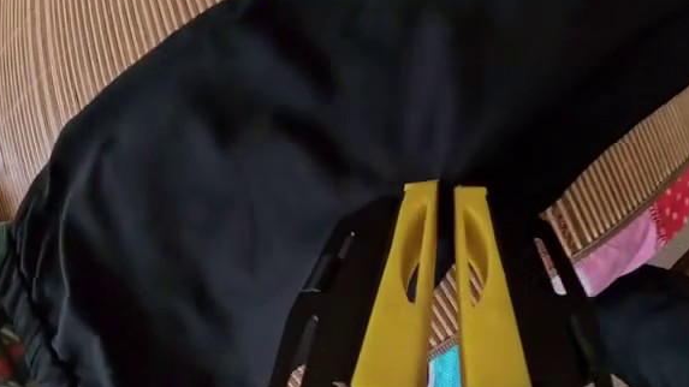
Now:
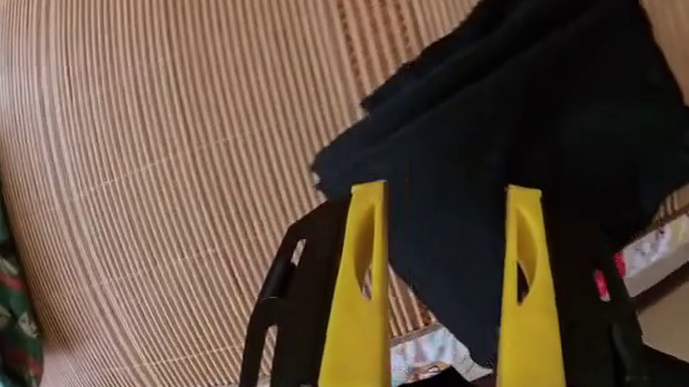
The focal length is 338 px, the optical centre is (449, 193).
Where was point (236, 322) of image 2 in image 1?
hidden
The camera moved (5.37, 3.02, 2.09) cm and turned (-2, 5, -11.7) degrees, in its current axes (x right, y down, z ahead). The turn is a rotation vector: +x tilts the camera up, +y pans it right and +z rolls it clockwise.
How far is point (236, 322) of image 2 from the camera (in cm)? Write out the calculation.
In image 1: hidden, so can't triangulate
Depth by eye ≈ 33.8 cm
